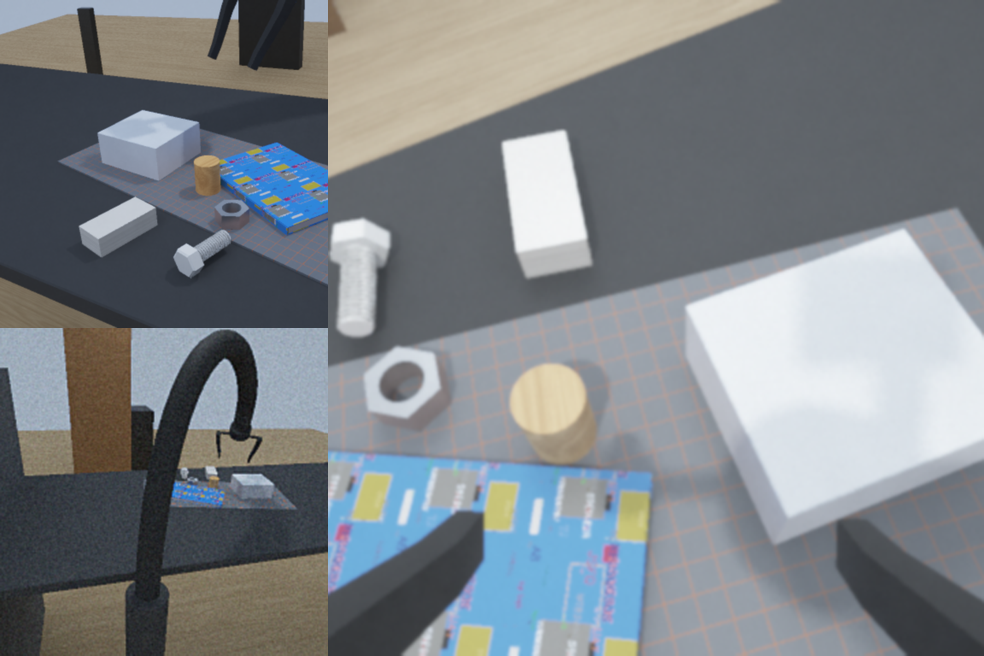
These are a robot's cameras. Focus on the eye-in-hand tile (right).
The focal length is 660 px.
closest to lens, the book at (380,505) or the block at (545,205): the book
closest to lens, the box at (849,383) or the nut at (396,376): the box
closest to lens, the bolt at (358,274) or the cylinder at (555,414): the cylinder
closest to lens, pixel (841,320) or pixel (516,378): pixel (841,320)
